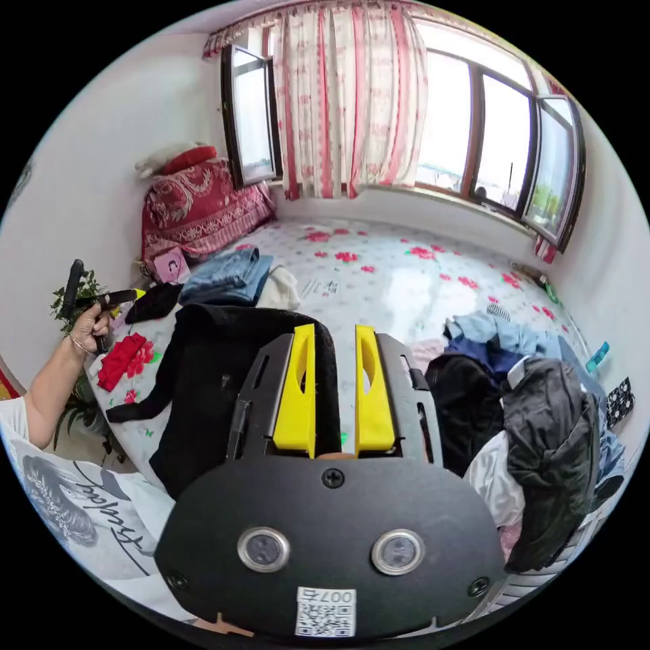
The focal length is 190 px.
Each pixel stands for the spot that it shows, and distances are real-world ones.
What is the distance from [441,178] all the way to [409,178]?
1.323 ft

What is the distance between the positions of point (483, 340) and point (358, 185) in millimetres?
1410

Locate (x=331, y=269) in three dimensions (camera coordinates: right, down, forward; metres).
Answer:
(0.031, -0.339, 1.011)

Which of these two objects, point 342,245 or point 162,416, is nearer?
point 162,416

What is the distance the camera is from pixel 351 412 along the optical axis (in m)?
0.496

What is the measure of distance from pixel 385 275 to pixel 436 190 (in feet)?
4.188

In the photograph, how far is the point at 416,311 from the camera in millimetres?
772

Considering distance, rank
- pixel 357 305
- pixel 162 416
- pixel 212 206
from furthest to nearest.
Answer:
pixel 212 206
pixel 357 305
pixel 162 416

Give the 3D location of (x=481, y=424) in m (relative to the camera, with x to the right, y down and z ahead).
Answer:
(0.414, 0.248, 0.368)

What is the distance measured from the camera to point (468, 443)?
0.352 meters

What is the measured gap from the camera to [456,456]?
350mm

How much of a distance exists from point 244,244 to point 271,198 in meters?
0.669

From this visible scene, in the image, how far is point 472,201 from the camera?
122.4cm

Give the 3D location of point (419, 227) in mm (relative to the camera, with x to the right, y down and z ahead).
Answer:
(832, -925, 1422)

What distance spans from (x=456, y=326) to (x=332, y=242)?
0.982 meters

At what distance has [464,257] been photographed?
3.893ft

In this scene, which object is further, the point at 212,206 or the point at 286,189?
the point at 286,189

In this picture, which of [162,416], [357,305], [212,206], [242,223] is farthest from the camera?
[242,223]

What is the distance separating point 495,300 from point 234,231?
1891mm

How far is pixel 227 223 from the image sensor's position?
3.970 ft

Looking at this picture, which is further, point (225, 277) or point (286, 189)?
point (286, 189)

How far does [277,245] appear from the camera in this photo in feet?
4.180

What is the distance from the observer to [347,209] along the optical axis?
1.488 meters
